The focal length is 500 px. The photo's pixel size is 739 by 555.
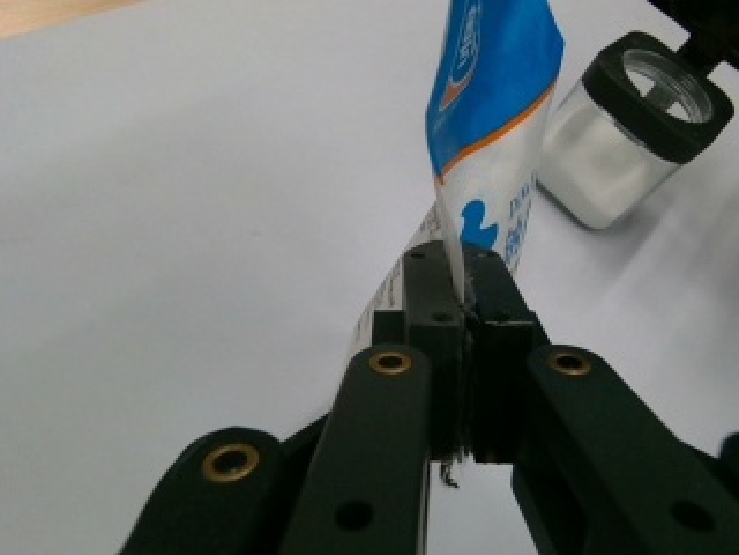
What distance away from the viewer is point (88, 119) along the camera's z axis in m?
0.24

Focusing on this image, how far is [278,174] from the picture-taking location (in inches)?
10.00

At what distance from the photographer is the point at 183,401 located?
0.18 metres

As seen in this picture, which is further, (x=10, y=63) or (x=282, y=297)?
(x=10, y=63)

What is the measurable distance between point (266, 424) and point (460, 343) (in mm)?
128

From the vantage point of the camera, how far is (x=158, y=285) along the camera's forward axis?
0.675ft

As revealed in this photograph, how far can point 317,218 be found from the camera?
0.808 ft

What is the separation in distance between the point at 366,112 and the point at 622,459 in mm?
274

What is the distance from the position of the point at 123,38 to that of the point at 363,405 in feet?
0.94

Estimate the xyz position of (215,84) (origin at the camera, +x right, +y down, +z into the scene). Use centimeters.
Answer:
(-8.3, -10.5, 27.6)

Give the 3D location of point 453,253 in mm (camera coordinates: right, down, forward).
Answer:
(17, -5, 101)

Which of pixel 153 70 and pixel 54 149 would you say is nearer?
pixel 54 149

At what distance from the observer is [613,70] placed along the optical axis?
245 millimetres

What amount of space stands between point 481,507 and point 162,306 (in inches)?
5.81

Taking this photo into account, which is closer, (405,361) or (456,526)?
(405,361)

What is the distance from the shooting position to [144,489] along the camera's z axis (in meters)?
0.17

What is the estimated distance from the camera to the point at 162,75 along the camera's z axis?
0.27 m
